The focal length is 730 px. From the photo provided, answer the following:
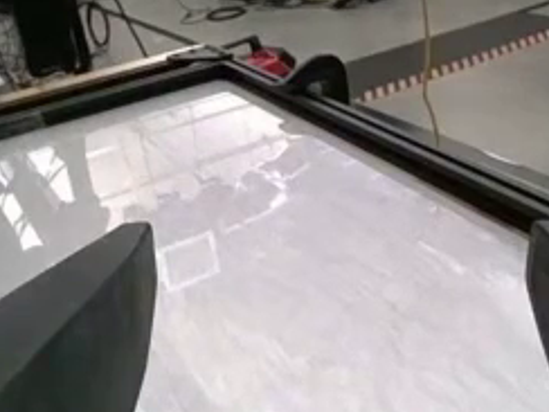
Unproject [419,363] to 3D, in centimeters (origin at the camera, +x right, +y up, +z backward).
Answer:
(6.9, -7.4, -35.5)

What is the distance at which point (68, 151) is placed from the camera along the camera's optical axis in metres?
0.684

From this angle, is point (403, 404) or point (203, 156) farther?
point (203, 156)

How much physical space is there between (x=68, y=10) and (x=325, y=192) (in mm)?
856

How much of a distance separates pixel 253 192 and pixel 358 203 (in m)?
0.087

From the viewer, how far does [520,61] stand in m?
3.540

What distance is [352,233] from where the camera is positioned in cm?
47.5

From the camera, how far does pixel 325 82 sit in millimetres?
729

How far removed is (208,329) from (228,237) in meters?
0.099

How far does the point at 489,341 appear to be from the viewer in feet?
1.189

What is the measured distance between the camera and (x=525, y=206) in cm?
44.7

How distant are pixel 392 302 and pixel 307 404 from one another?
0.086 m

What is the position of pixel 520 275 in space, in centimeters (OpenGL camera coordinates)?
(13.6, -3.8, -40.5)

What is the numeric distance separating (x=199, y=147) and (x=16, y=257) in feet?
0.666

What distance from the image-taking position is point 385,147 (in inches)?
22.47

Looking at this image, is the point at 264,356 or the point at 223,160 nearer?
the point at 264,356

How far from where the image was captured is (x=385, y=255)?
44.4 centimetres

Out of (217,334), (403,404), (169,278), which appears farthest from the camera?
(169,278)

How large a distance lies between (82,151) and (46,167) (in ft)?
0.128

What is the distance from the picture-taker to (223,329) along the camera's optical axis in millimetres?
402

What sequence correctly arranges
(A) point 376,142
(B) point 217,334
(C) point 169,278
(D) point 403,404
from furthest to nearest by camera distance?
(A) point 376,142 → (C) point 169,278 → (B) point 217,334 → (D) point 403,404

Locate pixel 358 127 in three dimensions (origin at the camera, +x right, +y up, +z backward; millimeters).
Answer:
(70, 66, -604)
